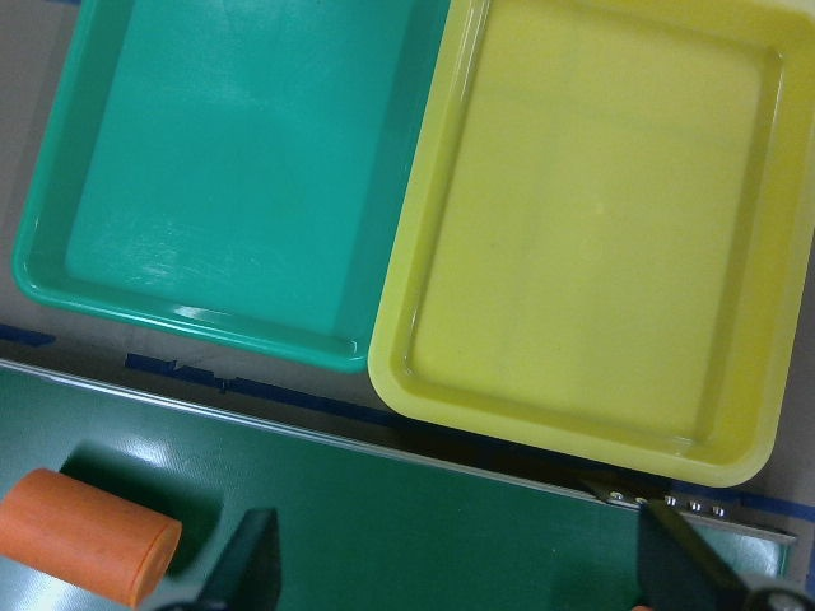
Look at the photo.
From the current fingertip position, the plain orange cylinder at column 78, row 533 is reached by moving 18 centimeters left, 7 centimeters down and 13 centimeters forward.
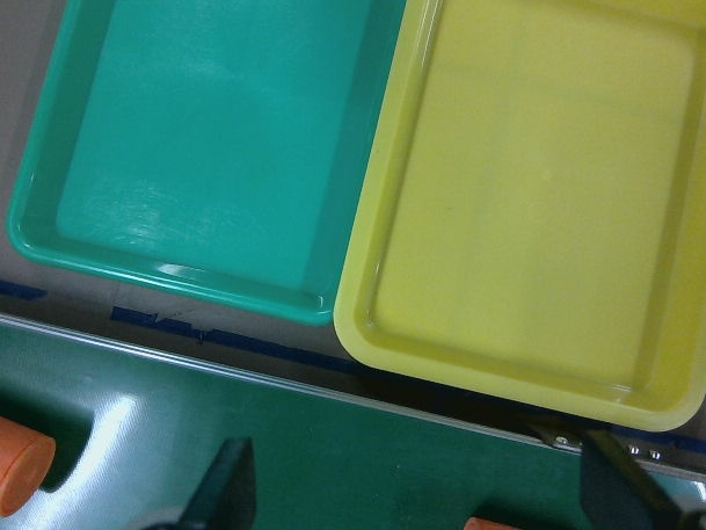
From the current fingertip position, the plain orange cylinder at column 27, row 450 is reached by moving 20 centimeters left, 7 centimeters down and 13 centimeters forward.
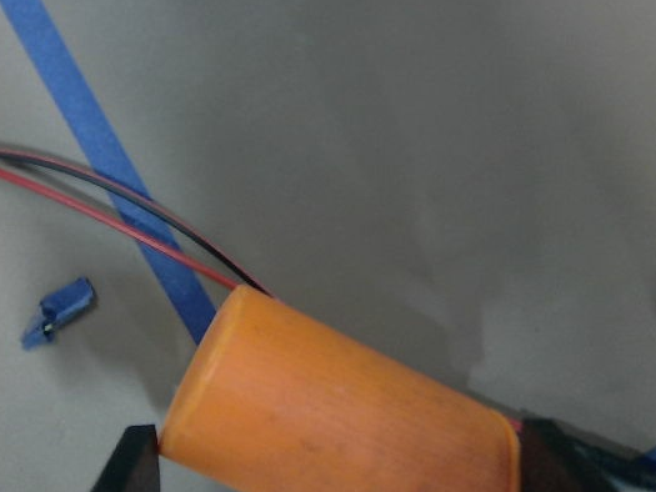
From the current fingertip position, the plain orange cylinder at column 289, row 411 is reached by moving 1 centimeter left, 2 centimeters up and 4 centimeters back.
